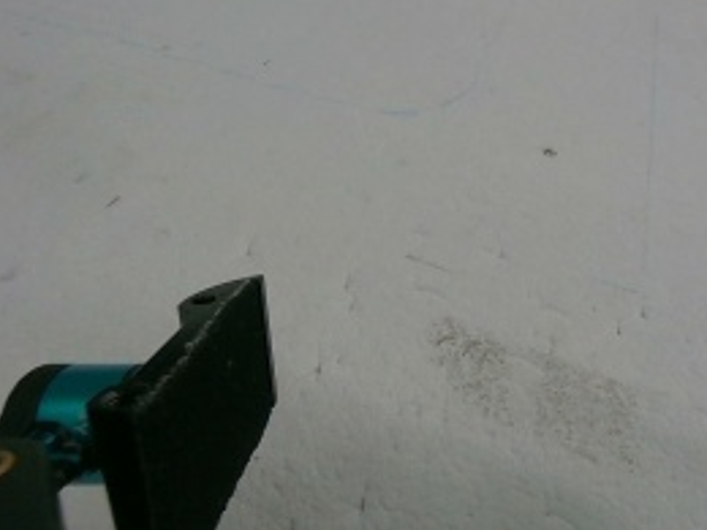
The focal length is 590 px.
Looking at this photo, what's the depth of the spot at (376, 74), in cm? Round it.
Somewhere near 23cm.
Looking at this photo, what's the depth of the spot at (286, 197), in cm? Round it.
Somewhere near 18cm.
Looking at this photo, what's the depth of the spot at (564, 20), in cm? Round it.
Somewhere near 27cm.
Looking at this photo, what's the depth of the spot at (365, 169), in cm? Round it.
Somewhere near 18cm.
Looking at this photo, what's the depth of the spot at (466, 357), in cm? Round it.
Somewhere near 14cm.
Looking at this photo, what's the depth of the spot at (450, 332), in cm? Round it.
Somewhere near 14cm.
